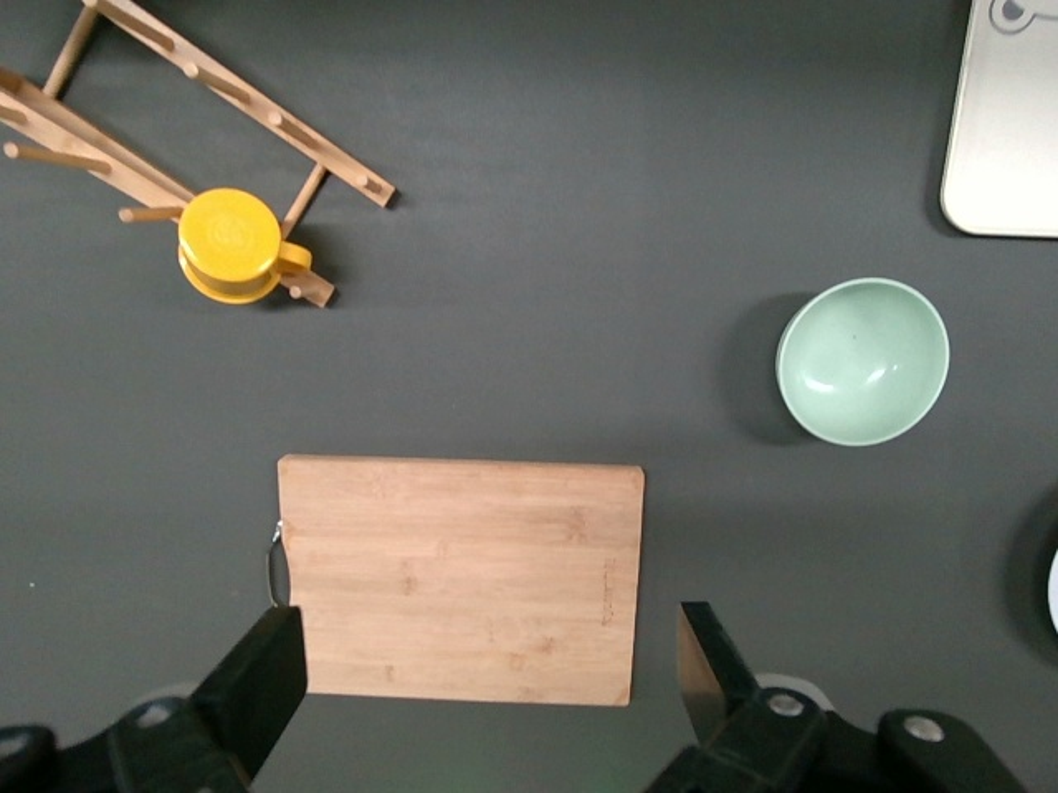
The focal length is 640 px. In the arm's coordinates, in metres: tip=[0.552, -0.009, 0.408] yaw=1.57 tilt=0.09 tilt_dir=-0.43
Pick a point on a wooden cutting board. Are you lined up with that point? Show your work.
Wooden cutting board: at (453, 579)
Going straight down, the gripper lands at: (540, 394)
Offset right in the picture ≈ -0.084 m
Offset up in the picture ≈ -0.171 m
Picture right, in the arm's axes = (cos(yaw), sin(yaw)) = (cos(1.57), sin(1.57)) = (0.001, 1.000)
Picture up, in the arm's axes = (-sin(yaw), cos(yaw)) = (-1.000, 0.001)
Move = offset right * picture right + offset up * picture up = -0.084 * (0.001, 1.000) + (-0.171) * (-1.000, 0.001) = (0.171, -0.084) m
New position = tip + move = (0.552, -0.009) + (0.171, -0.084) = (0.723, -0.093) m
Distance to move = sqrt(0.171^2 + (-0.084)^2) = 0.191 m
Lined up (within 0.02 m)? 0.191 >= 0.02, so no
